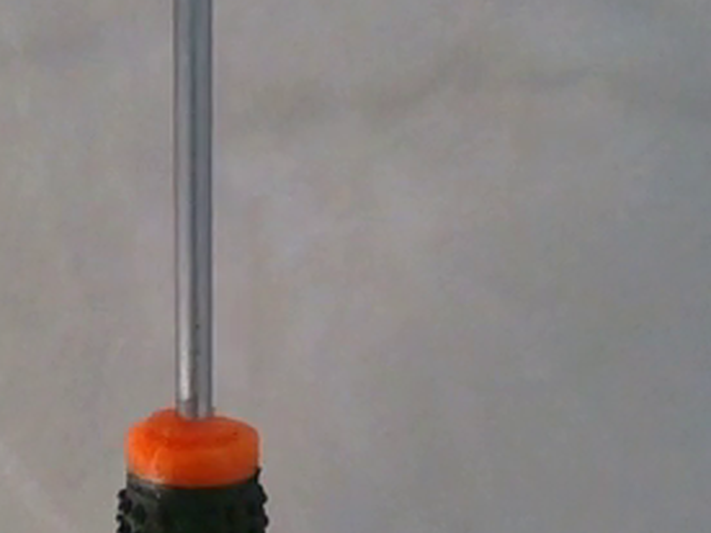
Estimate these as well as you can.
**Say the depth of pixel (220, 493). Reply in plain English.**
8.4 cm.

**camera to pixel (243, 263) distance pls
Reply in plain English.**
Roughly 15.6 cm from the viewpoint.

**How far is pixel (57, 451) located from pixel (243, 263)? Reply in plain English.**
About 4.0 cm.

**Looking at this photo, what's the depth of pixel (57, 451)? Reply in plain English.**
I'd estimate 14.7 cm.

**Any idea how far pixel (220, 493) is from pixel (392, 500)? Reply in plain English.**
About 8.4 cm apart.

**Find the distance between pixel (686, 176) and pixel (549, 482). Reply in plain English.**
Best guess: 5.6 cm.

